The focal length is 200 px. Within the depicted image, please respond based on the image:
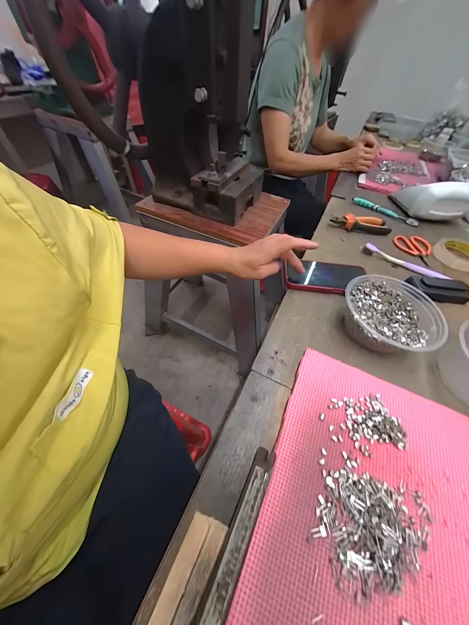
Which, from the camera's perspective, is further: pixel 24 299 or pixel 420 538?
pixel 420 538

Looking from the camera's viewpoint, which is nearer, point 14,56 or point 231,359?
point 231,359

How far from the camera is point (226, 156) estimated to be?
0.524 m

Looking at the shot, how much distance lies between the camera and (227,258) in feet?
1.150

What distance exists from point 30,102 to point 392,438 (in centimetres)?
203.7

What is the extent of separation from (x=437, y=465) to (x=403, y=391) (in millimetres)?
79

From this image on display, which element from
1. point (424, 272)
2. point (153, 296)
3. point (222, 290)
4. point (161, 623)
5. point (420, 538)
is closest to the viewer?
point (161, 623)

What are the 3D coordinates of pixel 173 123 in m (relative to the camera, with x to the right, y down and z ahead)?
(-0.196, -0.606, 0.654)

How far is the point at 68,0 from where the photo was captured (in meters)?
0.776

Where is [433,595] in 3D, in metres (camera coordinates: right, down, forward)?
(0.168, 0.239, 0.172)

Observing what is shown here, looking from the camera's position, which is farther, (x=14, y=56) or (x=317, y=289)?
(x=14, y=56)

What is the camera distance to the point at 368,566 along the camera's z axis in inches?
6.94

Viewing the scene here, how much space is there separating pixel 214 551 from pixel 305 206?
3.419 feet

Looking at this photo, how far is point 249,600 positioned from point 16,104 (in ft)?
6.716

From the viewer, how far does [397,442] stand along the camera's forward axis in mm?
235

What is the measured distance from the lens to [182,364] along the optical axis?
1040 millimetres

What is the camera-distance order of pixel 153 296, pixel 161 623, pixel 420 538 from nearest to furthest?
pixel 161 623 → pixel 420 538 → pixel 153 296

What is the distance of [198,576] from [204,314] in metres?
1.150

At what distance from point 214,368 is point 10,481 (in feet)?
2.946

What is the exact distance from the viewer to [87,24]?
0.813m

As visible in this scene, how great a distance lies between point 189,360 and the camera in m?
1.051

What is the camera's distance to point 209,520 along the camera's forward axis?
0.660 feet

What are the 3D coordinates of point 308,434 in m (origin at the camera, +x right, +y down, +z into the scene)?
(0.086, 0.143, 0.238)
